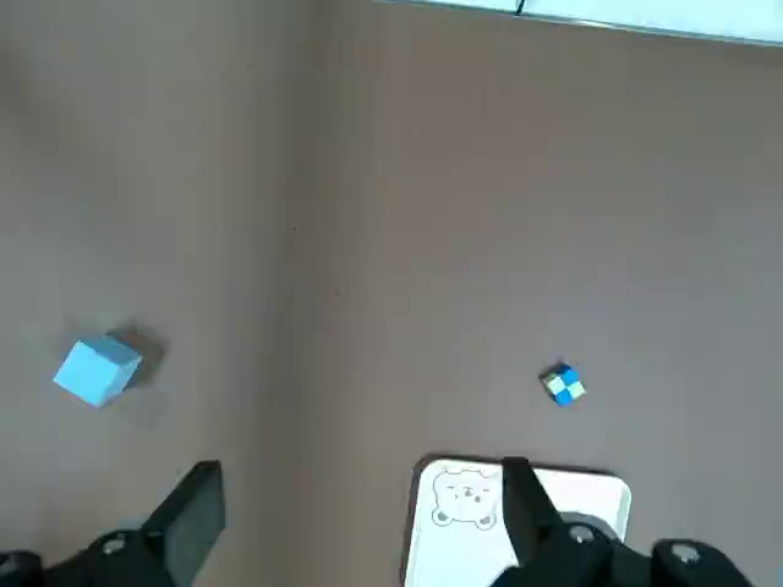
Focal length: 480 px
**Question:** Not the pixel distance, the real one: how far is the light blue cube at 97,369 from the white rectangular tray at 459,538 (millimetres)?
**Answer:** ~532 mm

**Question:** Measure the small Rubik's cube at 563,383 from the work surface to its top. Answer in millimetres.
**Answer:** ~18 mm

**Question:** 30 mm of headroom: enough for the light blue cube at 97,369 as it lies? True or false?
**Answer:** False

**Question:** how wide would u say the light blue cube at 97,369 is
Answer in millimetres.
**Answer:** ~75 mm

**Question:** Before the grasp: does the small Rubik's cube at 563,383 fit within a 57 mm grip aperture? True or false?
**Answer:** True

